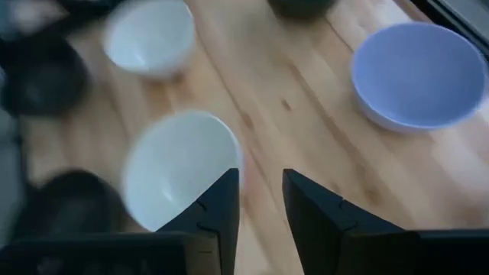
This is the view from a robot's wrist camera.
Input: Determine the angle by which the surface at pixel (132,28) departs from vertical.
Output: ~36 deg
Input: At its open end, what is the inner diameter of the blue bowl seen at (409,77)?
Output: ~14 cm
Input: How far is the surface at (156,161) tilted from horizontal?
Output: ~56 deg
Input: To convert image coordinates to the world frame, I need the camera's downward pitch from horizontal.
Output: ~68 deg
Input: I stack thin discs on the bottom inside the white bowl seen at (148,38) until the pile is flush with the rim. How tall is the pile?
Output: ~7 cm
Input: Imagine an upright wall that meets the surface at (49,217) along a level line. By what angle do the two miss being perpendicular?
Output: ~59 deg
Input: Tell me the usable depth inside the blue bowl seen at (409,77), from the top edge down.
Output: ~6 cm
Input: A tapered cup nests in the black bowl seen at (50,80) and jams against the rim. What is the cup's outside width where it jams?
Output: ~13 cm
